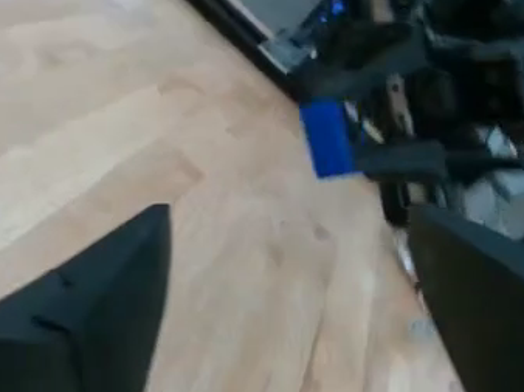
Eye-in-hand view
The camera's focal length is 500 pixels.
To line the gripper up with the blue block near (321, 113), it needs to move 0.027 m right.
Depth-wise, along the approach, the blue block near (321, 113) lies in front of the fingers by 0.126 m.
